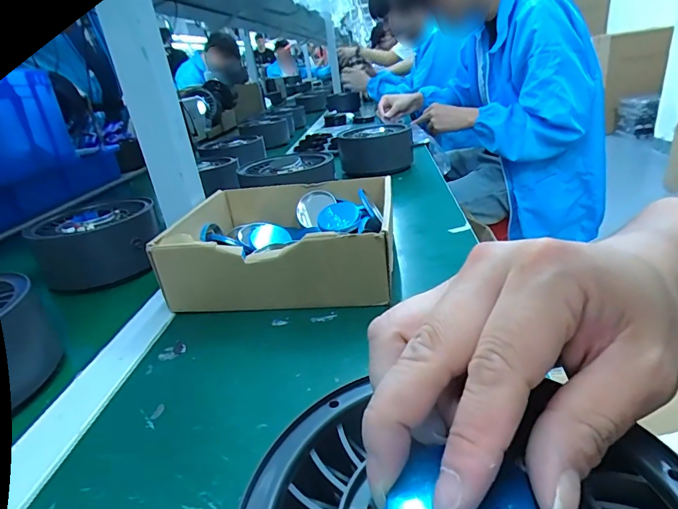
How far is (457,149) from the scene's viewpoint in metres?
1.629

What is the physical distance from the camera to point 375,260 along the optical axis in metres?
0.342

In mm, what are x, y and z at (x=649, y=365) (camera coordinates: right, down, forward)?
(96, 34, 131)

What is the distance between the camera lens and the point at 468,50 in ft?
4.443

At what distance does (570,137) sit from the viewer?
1.045m

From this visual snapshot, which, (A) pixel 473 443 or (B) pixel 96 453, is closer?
(A) pixel 473 443

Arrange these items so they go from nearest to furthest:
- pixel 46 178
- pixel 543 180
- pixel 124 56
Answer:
pixel 124 56
pixel 46 178
pixel 543 180

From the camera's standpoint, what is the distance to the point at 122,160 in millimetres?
1093

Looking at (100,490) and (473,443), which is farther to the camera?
(100,490)

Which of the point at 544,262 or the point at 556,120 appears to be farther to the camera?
the point at 556,120

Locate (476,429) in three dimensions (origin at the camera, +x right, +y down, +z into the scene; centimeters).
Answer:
(4.0, 5.1, 12.3)

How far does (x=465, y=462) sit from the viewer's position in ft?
0.397

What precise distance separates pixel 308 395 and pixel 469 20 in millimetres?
1253

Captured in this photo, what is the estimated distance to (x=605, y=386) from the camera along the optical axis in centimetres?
13.1

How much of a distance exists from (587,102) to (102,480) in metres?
1.204

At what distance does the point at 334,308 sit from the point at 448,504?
25.3 centimetres

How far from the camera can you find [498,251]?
0.155 m

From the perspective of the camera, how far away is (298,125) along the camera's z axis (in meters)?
1.551

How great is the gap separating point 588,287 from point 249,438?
0.662 feet

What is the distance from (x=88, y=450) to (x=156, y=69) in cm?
34.1

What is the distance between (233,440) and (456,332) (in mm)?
170

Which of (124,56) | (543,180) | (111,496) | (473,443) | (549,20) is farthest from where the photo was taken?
(543,180)

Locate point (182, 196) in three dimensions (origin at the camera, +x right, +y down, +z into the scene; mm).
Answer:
(-175, -64, 472)
